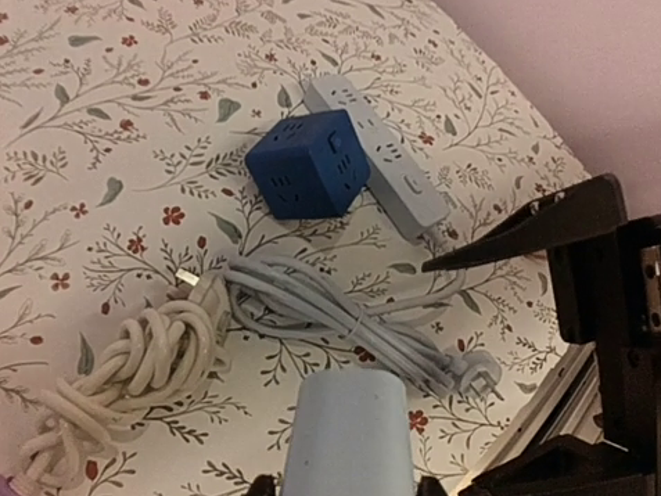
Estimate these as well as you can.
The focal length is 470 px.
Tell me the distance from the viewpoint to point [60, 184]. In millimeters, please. 301 millimeters
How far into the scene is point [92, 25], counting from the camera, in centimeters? 38.5 centimeters
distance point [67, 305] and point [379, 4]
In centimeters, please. 55.4 centimeters
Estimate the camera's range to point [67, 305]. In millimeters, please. 266 millimeters
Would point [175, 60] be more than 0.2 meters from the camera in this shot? yep
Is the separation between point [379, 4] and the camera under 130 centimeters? yep
